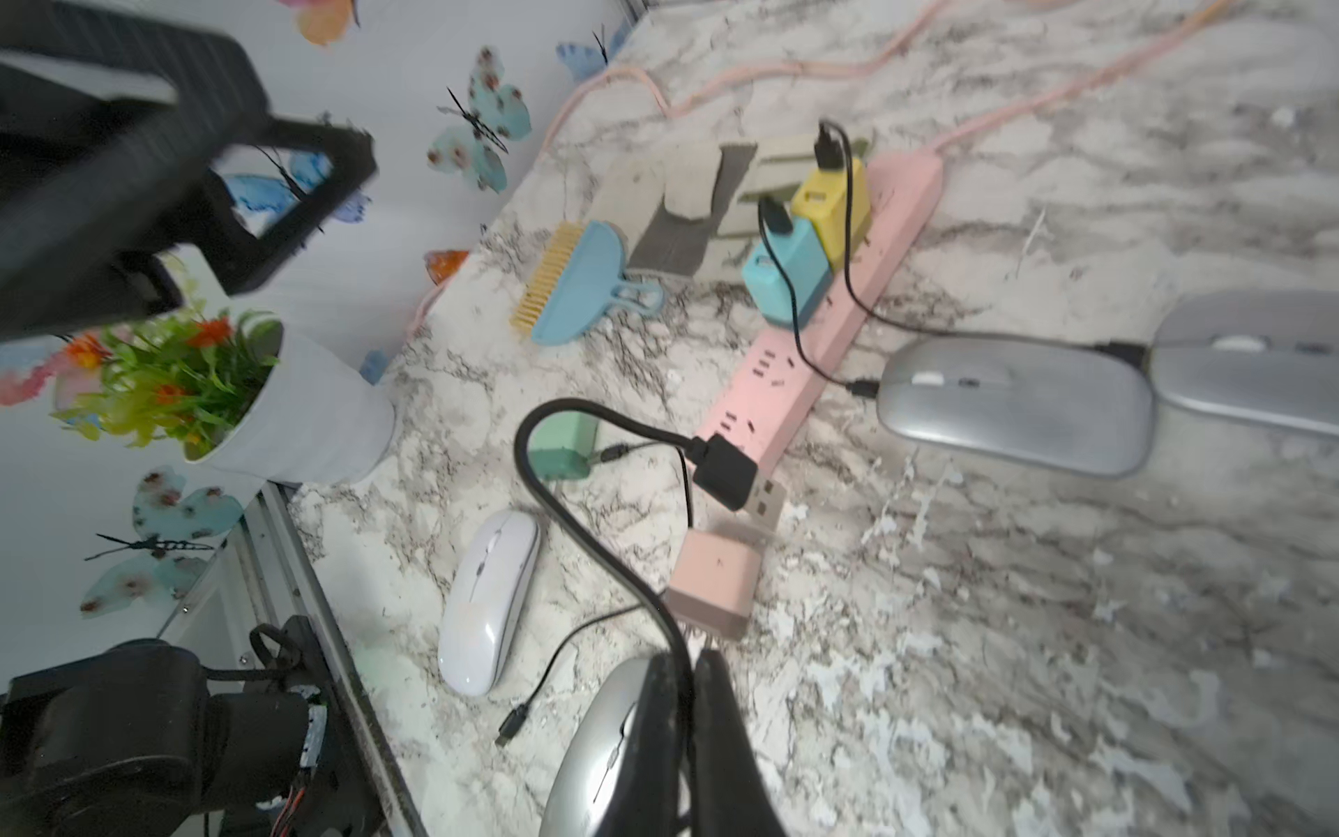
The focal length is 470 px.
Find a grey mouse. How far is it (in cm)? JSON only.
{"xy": [1053, 405], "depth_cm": 22.3}
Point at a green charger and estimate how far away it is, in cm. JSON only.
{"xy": [565, 434], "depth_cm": 32.8}
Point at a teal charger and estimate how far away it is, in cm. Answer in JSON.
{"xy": [797, 245], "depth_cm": 24.2}
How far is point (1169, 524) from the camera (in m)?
0.19
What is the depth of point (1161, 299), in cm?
22.7
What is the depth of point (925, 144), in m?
0.32
